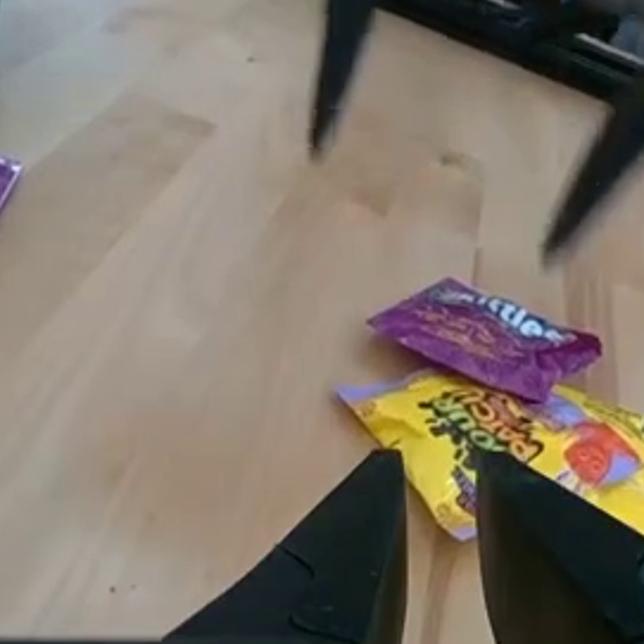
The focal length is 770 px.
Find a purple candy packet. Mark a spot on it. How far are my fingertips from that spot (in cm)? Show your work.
Where the fingertips would meet: pixel (448, 490), depth ≈ 11.0 cm
Purple candy packet: pixel (457, 324), depth ≈ 29.6 cm
Forward = object depth − fingertip depth = 29.6 − 11.0 = 18.6 cm
Right of the fingertips ≈ 2.1 cm
Down from the fingertips ≈ -3.1 cm
Distance = √(forward² + right² + down²) = √(18.6² + 2.1² + (-3.1)²) = 19.0 cm
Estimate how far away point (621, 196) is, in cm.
48.4
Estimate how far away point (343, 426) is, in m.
0.257
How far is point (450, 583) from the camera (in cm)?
22.5
